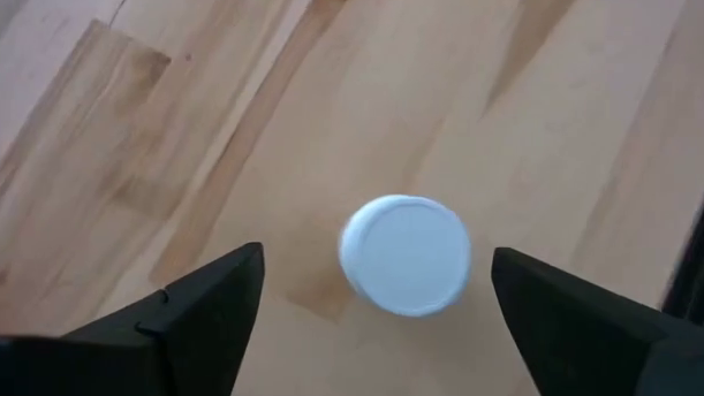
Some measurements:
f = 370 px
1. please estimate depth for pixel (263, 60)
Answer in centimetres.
The z-distance from the camera to pixel (263, 60) is 20.8 centimetres.
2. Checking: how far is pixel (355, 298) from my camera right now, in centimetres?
Along the camera's viewing axis, pixel (355, 298) is 20.9 centimetres out.
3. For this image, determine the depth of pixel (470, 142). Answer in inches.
Pixel (470, 142) is at a depth of 8.7 inches.
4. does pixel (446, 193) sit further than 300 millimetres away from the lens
Nope.
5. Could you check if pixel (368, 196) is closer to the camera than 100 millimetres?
Nope.
